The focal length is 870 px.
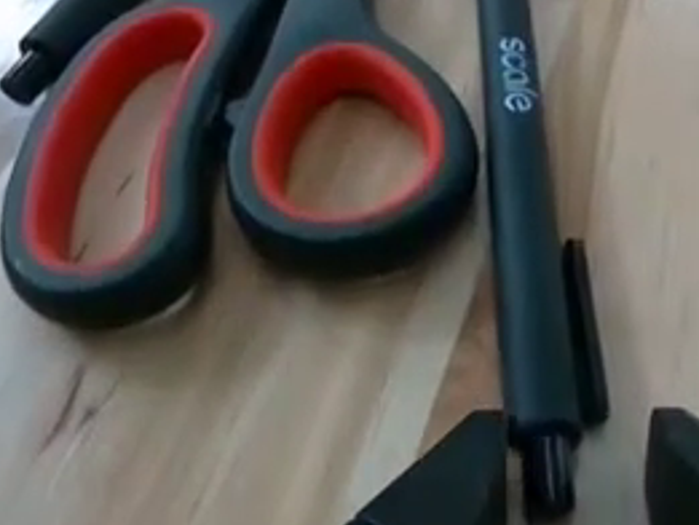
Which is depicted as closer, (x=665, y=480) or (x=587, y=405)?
(x=665, y=480)

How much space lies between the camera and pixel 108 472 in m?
0.122

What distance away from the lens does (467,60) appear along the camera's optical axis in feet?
0.530

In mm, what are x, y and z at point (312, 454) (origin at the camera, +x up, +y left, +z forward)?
(-26, 5, 117)

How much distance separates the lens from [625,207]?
0.435 feet

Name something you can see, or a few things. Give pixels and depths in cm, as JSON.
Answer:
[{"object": "black pen", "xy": [515, 137], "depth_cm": 13.5}]

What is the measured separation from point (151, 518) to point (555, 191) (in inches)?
3.00

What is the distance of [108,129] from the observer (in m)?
0.167

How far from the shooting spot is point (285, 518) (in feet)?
0.369

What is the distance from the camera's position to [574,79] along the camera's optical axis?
15.3 cm

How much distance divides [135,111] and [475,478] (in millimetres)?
111

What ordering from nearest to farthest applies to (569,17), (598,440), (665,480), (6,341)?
(665,480)
(598,440)
(6,341)
(569,17)

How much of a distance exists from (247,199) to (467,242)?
3.3 centimetres

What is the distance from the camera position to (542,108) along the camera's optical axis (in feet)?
0.462

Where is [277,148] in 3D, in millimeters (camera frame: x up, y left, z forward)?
(18, 11, 146)

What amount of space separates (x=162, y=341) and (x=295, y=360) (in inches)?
0.82

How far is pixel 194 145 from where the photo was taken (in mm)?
147

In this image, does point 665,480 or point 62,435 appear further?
point 62,435
